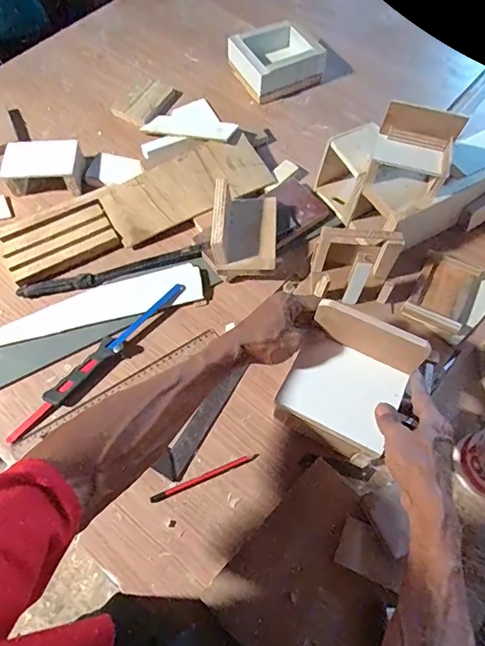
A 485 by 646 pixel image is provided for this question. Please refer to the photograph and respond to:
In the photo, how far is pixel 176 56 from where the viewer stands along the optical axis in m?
0.901

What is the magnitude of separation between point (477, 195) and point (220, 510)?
59.6 cm

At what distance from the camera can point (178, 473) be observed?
0.534 m

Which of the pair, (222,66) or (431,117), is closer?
(431,117)

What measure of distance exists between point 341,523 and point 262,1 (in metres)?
1.157

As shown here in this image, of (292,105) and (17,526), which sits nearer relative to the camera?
(17,526)

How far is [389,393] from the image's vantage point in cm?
48.8

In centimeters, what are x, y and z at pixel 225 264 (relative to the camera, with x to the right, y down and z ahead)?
(-2.4, -8.5, 61.4)

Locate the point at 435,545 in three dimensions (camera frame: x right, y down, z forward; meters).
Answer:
(0.154, 0.178, 0.340)

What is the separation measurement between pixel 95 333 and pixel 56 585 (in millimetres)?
311

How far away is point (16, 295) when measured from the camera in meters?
0.641

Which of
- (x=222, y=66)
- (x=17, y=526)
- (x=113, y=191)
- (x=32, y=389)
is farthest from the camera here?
(x=222, y=66)

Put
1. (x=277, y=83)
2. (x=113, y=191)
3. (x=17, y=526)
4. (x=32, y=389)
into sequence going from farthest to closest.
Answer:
(x=277, y=83), (x=113, y=191), (x=32, y=389), (x=17, y=526)

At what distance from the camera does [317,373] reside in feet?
1.616

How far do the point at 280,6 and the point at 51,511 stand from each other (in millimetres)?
1189

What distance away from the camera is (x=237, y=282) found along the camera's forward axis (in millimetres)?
658

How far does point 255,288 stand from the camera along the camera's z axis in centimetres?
65.6

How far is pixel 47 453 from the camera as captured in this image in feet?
1.066

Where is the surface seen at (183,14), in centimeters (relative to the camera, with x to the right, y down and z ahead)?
(-13.5, -71.0, 97.8)

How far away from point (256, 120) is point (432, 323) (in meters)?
0.502

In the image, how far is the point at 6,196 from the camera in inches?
28.52

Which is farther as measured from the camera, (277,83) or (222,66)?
(222,66)

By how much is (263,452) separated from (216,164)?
0.480 meters
